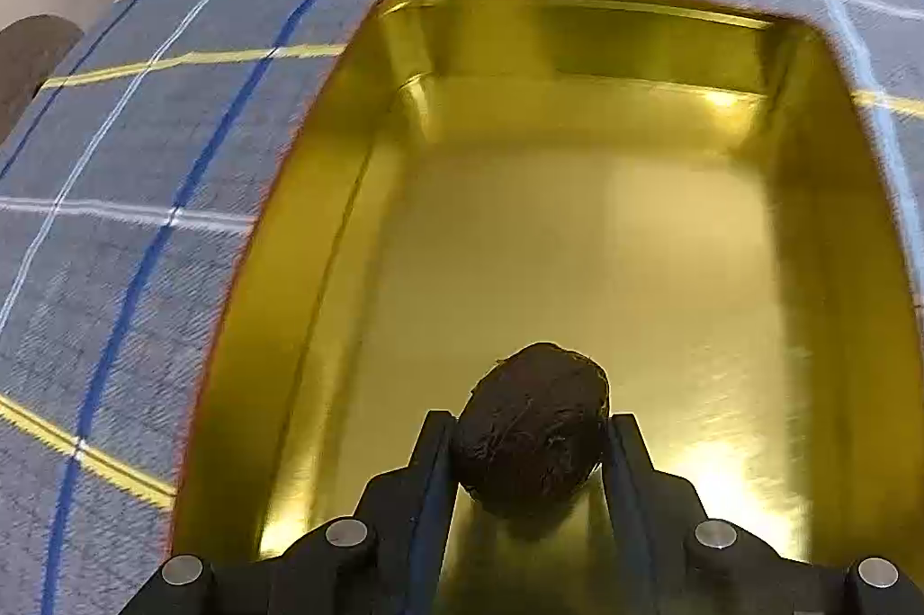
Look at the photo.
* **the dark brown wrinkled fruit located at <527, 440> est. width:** 0.029 m.
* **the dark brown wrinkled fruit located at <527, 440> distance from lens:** 0.098 m.
